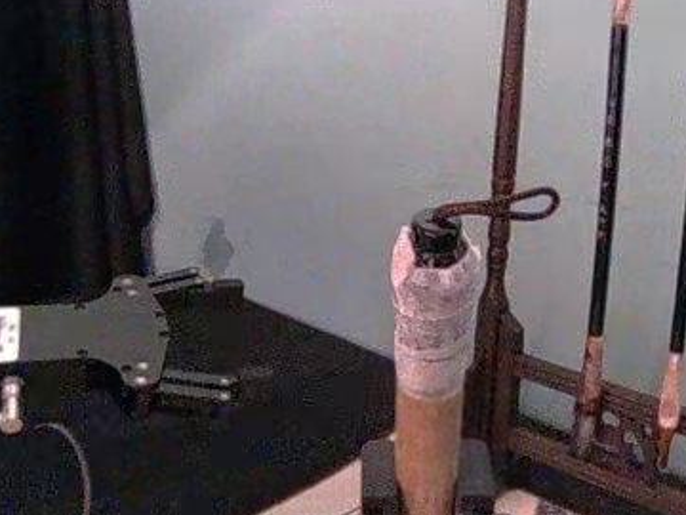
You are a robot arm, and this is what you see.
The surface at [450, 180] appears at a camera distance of 611 mm.
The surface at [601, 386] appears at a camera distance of 385 mm.
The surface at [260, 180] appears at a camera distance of 813 mm.
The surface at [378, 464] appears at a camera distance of 152 mm.
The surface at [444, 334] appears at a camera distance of 119 mm.
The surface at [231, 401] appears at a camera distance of 392 mm.
